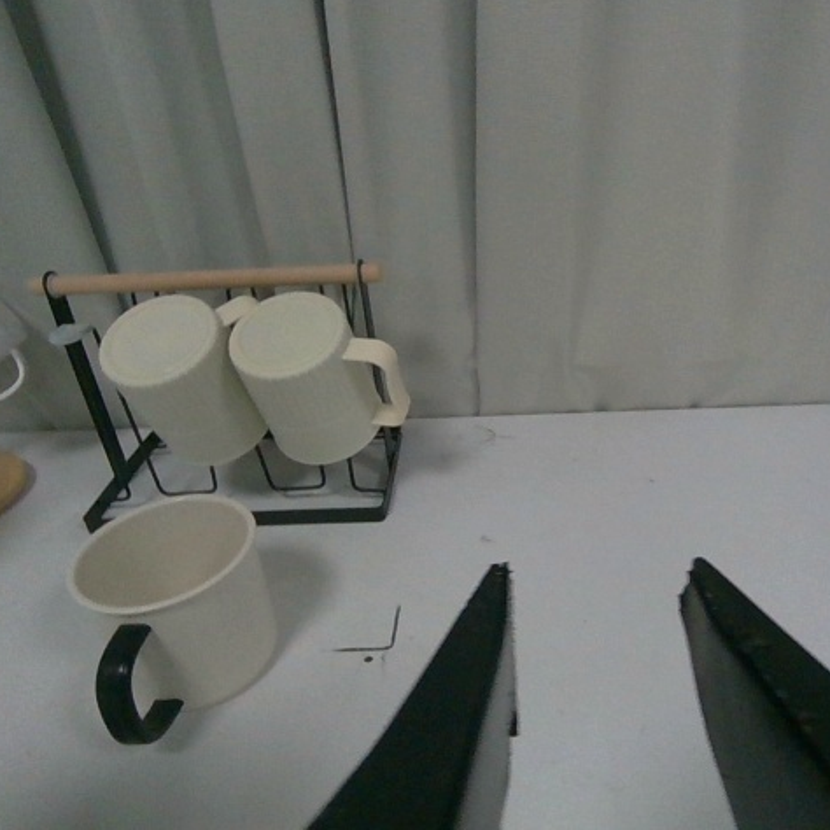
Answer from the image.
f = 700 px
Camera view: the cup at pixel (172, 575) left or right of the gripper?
left

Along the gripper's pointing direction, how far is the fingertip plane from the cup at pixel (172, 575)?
23.4 cm

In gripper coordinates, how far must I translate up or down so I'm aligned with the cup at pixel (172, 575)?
down: 21.8 cm

